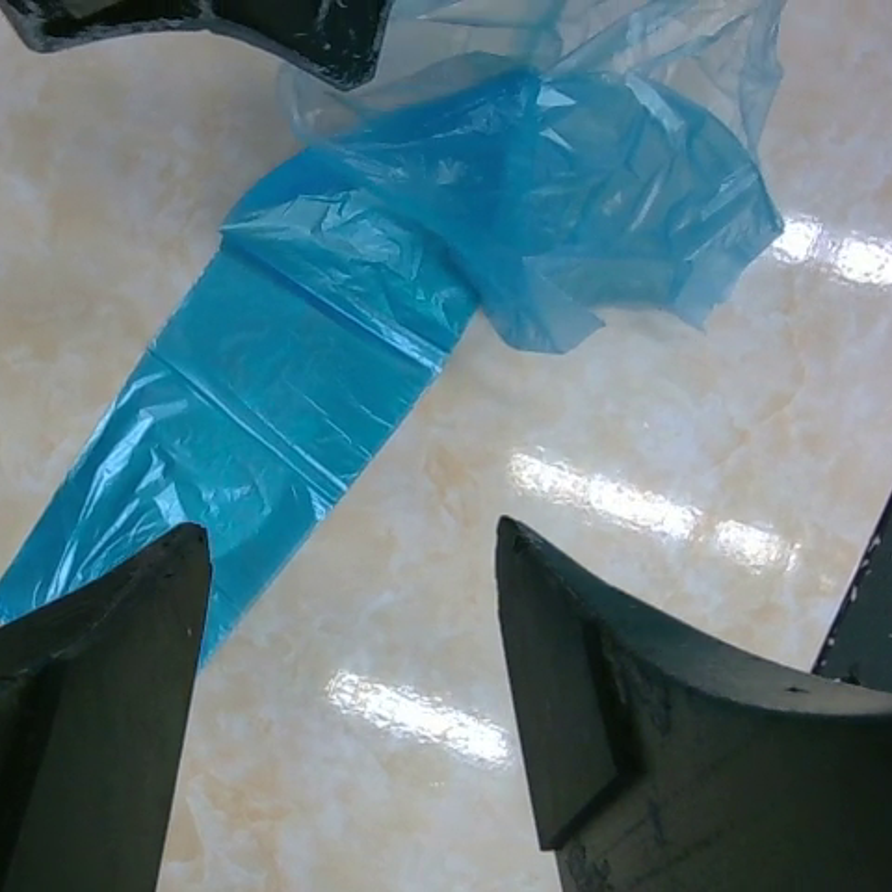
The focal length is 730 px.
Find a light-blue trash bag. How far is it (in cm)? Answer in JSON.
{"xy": [591, 181], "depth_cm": 29.3}
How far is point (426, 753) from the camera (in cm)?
34.0
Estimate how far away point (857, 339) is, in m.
0.295
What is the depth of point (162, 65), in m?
0.327
